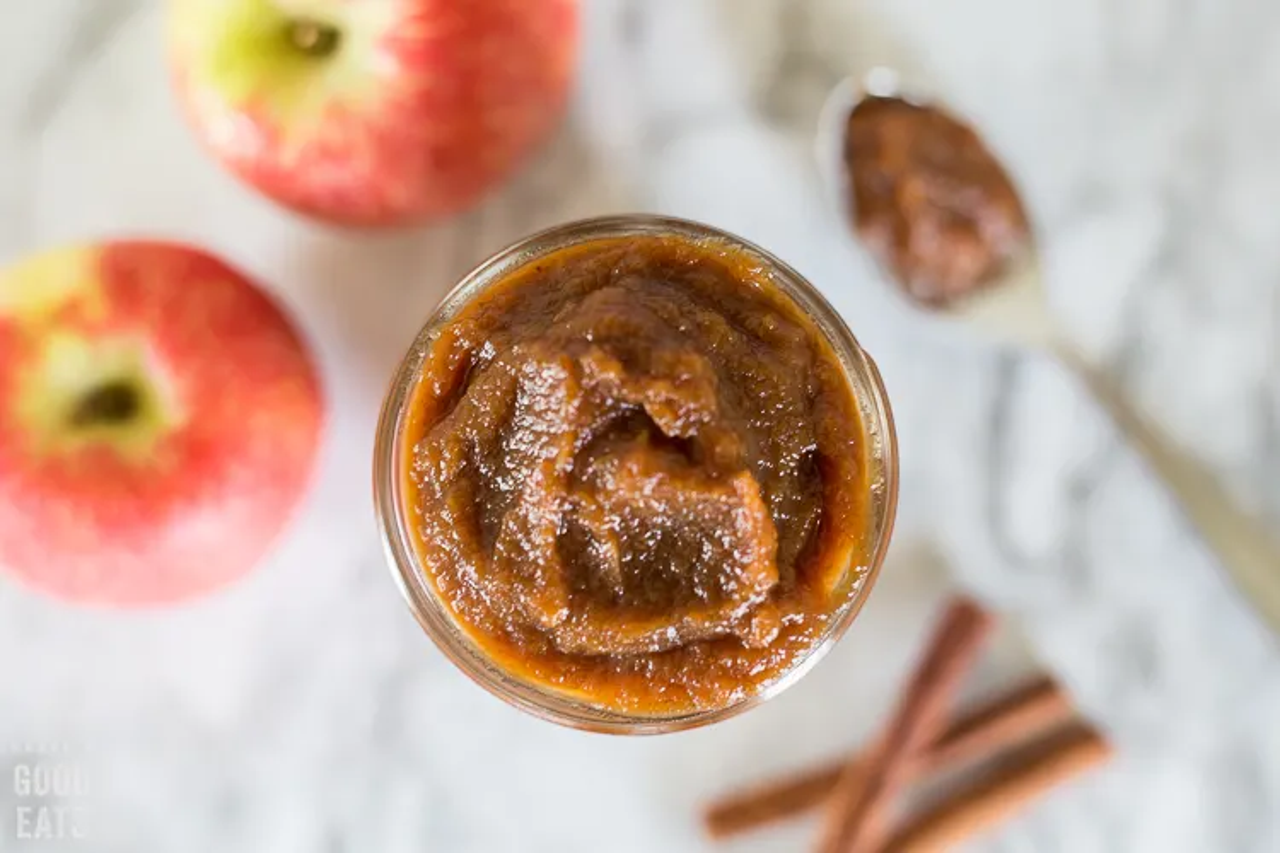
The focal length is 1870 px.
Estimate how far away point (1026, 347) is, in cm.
36.7
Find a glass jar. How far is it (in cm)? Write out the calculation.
Position in the image: (405, 533)
Edge pixels: (395, 574), (876, 374)
Span in pixels = sqrt((876 - 395)^2 + (574 - 374)^2) = 521 px
Physical span: about 8.0 cm
Depth = focal length * physical span / span in pixels = 1870 * 8.0 / 521 = 28.7 cm
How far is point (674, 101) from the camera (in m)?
0.371
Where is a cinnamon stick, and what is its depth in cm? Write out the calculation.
Position in the image: (939, 756)
Edge pixels: (707, 824), (1069, 698)
Span in pixels = sqrt((1069 - 707)^2 + (824 - 698)^2) = 383 px
Physical span: about 7.6 cm
Depth = focal length * physical span / span in pixels = 1870 * 7.6 / 383 = 37.1 cm
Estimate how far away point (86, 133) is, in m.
0.372
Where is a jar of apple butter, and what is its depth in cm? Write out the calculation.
Position in the image: (635, 473)
Edge pixels: (374, 483), (896, 473)
Span in pixels = sqrt((896 - 374)^2 + (483 - 473)^2) = 522 px
Physical span: about 7.7 cm
Depth = focal length * physical span / span in pixels = 1870 * 7.7 / 522 = 27.6 cm
